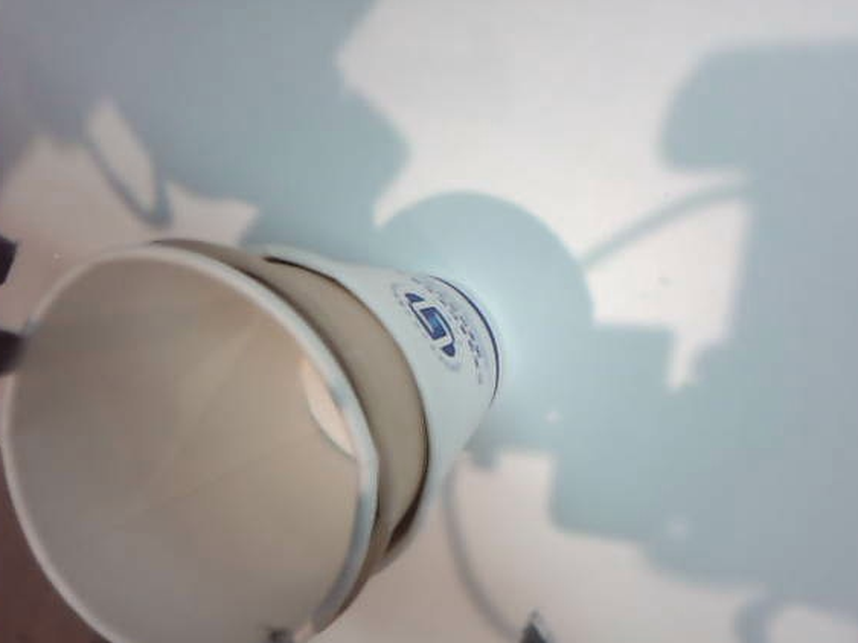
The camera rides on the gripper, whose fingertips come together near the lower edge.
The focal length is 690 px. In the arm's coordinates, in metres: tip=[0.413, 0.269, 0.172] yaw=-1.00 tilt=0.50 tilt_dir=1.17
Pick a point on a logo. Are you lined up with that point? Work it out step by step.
Logo: pixel (439, 323)
Spot straight below the gripper: (571, 431)
Error right in the picture ≈ -0.020 m
Error up in the picture ≈ 0.037 m
Picture right, in the arm's axes = (cos(yaw), sin(yaw)) = (cos(-1.00), sin(-1.00)) = (0.540, -0.841)
Picture up, in the arm's axes = (-sin(yaw), cos(yaw)) = (0.841, 0.540)
Move = error right × picture right + error up × picture up = -0.020 × (0.540, -0.841) + 0.037 × (0.841, 0.540) = (0.020, 0.037) m
Goal = tip + move = (0.413, 0.269) + (0.020, 0.037) = (0.433, 0.306) m
Distance to move = √(0.020² + 0.037²) = 0.042 m
Lined up (within 0.02 m)? 0.042 ≥ 0.02, so no
